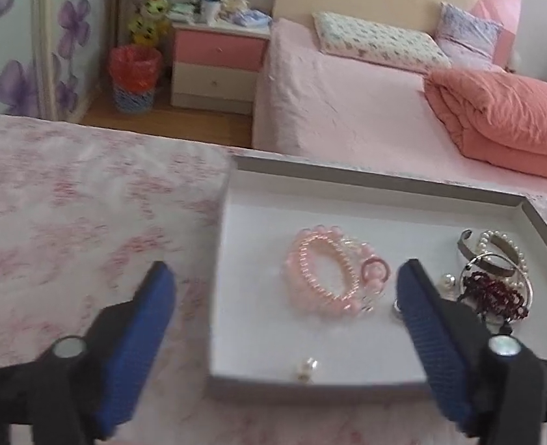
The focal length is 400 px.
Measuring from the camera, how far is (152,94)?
1832mm

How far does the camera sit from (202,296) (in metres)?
0.268

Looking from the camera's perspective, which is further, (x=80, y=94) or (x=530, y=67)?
(x=530, y=67)

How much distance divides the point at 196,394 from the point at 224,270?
9.9 cm

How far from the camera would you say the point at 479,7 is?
1.848m

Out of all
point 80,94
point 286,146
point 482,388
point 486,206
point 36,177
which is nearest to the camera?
point 482,388

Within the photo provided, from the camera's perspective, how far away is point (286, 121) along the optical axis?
1164 millimetres

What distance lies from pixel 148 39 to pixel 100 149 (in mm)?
1741

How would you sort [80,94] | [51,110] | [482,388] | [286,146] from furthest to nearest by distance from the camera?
1. [80,94]
2. [51,110]
3. [286,146]
4. [482,388]

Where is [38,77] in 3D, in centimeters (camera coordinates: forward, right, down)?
(126.8, -91.0, -52.1)

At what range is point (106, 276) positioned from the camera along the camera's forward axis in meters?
0.263

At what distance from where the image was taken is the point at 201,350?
0.778ft

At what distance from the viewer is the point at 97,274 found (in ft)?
0.860

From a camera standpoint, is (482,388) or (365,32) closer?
(482,388)

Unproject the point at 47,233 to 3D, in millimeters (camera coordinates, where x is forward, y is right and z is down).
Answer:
(277, -176, 14)

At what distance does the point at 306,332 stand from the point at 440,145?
1.120m

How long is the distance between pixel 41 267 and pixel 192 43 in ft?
5.674

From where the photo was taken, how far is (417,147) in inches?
45.75

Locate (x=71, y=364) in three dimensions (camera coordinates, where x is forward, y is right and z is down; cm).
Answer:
(6.9, -4.0, 2.9)

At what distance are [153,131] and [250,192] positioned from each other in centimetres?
155.2

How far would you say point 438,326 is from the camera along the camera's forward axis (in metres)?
0.086

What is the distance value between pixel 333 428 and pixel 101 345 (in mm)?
179

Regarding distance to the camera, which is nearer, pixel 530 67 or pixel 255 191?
pixel 255 191
